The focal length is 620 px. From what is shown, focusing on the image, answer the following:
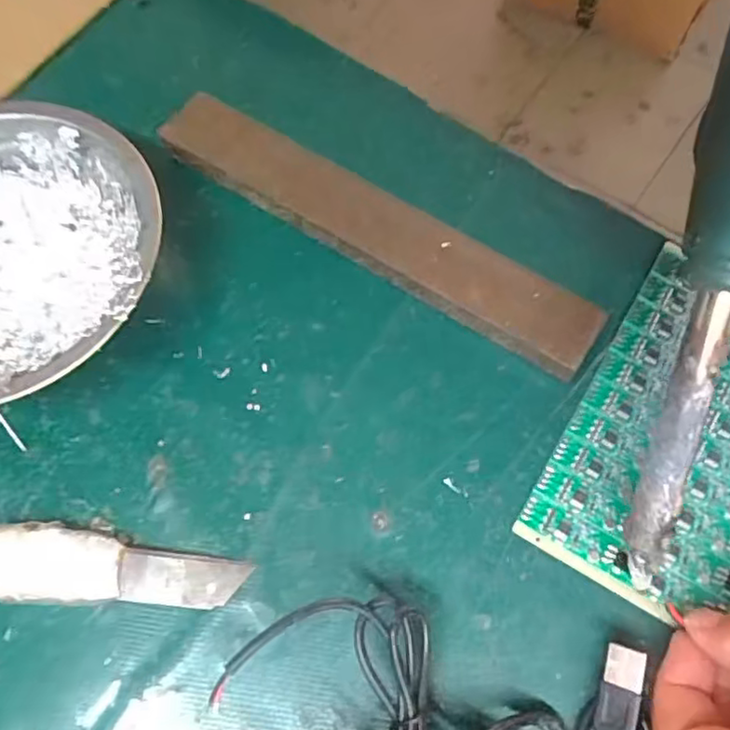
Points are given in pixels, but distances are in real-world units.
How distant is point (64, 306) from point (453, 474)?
0.174 metres

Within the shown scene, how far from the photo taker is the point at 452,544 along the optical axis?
23.1 cm

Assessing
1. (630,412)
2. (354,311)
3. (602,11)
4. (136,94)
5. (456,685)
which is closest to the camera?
(456,685)

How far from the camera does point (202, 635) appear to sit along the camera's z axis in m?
0.225

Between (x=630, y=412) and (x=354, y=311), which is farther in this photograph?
(x=354, y=311)

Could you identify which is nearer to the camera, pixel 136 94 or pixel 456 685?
pixel 456 685

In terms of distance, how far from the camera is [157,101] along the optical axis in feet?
1.023

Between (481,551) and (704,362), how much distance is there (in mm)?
105

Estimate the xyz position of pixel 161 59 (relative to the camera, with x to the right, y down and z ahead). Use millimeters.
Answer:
(-97, -148, 314)

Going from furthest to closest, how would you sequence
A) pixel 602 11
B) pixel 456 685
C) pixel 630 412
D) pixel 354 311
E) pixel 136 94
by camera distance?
pixel 602 11, pixel 136 94, pixel 354 311, pixel 630 412, pixel 456 685

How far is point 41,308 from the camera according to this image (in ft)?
0.887

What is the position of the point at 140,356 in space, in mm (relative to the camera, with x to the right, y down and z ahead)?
(-91, -3, 266)

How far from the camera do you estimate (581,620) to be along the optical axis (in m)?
0.218

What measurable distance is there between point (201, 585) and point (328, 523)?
0.050 metres

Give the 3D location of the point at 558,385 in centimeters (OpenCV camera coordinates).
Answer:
(7.9, 0.9, 24.7)

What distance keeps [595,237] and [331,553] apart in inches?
6.86

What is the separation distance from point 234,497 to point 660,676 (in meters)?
0.161

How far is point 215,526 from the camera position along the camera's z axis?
0.783 feet

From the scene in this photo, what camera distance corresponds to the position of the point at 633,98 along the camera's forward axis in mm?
1124

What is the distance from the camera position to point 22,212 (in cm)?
28.7

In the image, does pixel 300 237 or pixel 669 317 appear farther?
pixel 300 237

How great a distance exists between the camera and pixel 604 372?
0.809 feet

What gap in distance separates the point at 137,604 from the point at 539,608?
145 millimetres
